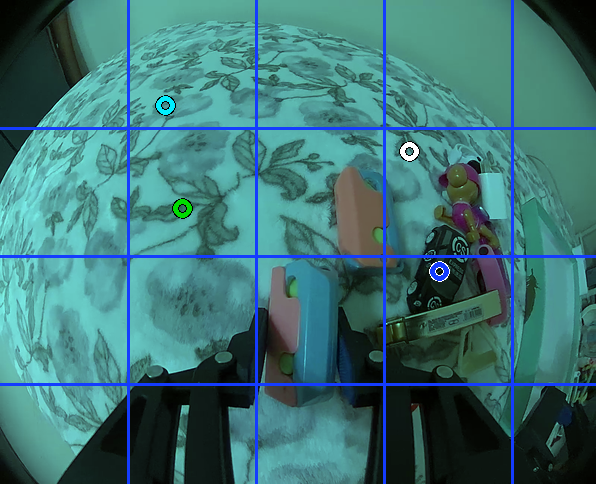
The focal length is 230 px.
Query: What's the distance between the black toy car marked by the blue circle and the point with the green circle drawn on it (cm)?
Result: approx 17.8 cm
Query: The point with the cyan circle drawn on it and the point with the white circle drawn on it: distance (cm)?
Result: I get 25.6 cm.
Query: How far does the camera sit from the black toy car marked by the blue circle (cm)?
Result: The camera is 12.7 cm from the black toy car marked by the blue circle.
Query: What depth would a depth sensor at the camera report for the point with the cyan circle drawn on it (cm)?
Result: 17.4 cm.
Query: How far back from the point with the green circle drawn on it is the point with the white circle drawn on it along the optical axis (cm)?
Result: Roughly 4.4 cm.
